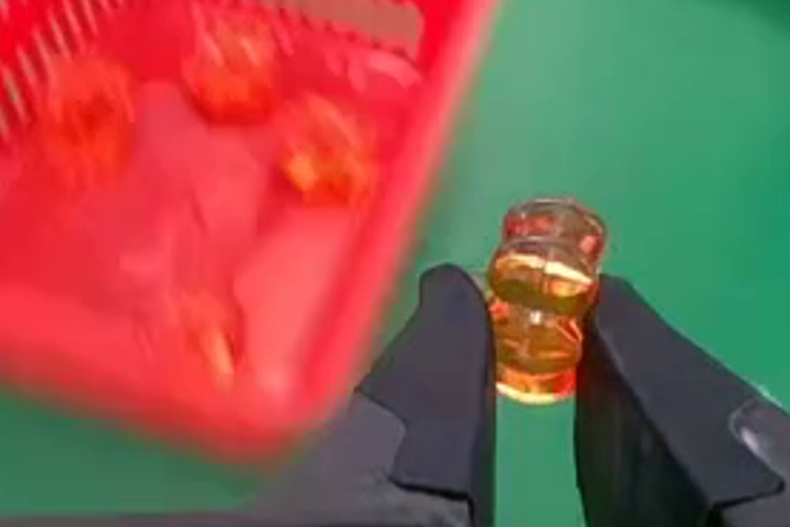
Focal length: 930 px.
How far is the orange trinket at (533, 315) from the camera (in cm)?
10.4
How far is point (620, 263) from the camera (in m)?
0.24
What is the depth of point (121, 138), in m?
0.23
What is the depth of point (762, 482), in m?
0.06
